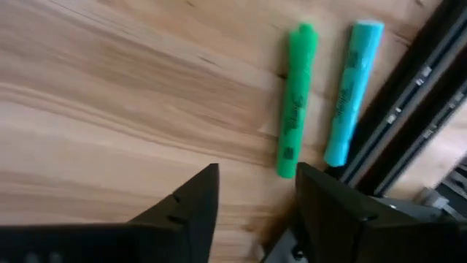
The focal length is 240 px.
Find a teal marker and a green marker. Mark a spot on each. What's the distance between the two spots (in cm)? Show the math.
Teal marker: at (351, 92), depth ≈ 18.2 cm
Green marker: at (296, 98), depth ≈ 17.2 cm
Gap across the image ≈ 4.5 cm
Depth gap = 18.2 − 17.2 = 1.0 cm
Distance = √(gap across the image² + depth gap²) = √(4.5² + 1.0²) = 4.6 cm
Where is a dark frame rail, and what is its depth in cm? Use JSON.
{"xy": [408, 109], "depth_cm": 20.7}
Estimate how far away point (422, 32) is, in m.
0.189
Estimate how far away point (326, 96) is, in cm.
19.8
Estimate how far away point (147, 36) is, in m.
0.140
